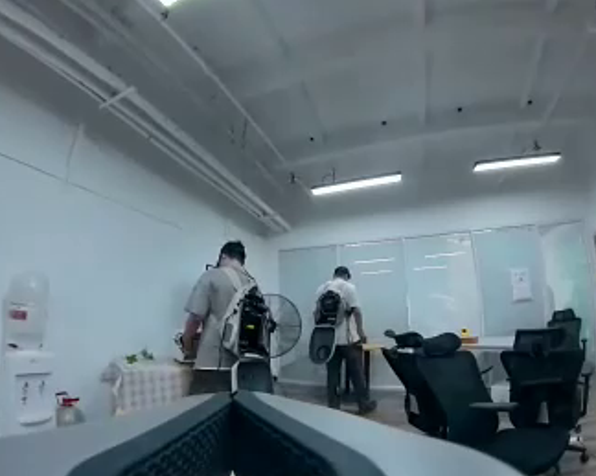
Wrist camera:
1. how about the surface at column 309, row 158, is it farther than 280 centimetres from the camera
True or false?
true
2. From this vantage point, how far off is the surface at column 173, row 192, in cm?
It's about 287.6 centimetres away.
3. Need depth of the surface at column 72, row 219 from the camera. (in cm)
I'd say 166.7 centimetres.
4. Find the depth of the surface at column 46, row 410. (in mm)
About 1056 millimetres from the camera.
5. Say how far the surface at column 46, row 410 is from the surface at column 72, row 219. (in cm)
My estimate is 139.0 centimetres.
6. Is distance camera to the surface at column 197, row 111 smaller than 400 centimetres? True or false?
true
